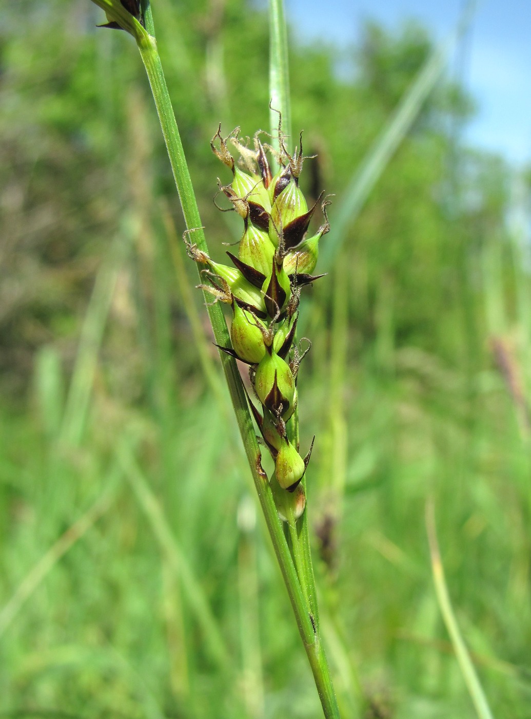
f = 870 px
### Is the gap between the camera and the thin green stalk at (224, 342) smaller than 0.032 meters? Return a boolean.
false

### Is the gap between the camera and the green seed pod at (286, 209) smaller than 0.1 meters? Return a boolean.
true

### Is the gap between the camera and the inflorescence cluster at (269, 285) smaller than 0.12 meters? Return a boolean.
true

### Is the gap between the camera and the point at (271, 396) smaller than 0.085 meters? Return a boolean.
true

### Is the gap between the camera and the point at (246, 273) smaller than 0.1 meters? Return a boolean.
true

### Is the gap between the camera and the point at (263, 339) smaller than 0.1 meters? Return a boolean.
true

